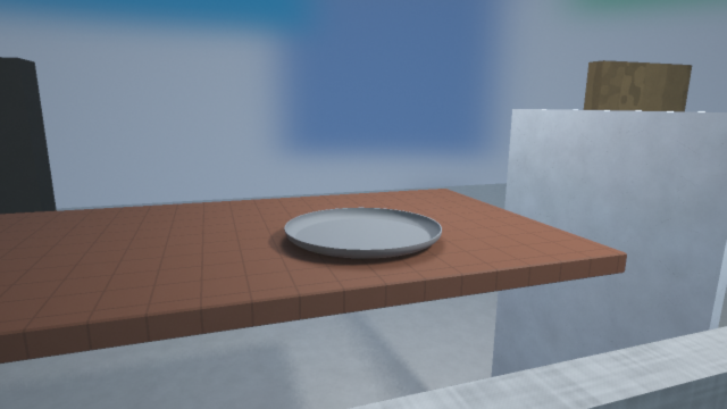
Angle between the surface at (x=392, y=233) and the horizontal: 0 deg
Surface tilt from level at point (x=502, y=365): 90 deg
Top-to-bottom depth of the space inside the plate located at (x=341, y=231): 16mm
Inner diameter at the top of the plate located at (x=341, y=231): 228mm
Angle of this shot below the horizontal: 13 deg
